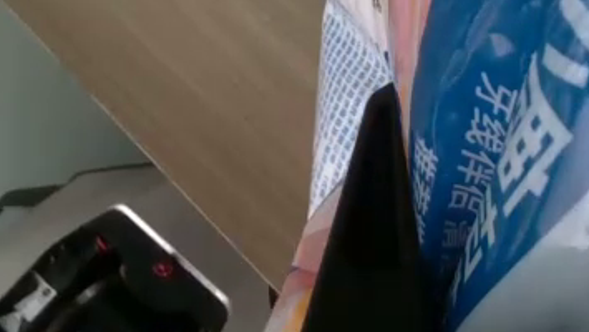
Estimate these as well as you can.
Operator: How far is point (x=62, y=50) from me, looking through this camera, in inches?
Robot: ~17.4 in
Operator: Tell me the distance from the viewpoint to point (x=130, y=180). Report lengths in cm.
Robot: ~100.8 cm
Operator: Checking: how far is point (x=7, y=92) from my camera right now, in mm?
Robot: ~1183 mm
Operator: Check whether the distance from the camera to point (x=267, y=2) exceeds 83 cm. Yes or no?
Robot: No
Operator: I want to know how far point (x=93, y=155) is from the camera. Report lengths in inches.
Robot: ~43.7 in
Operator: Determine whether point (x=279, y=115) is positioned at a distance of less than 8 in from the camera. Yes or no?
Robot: No
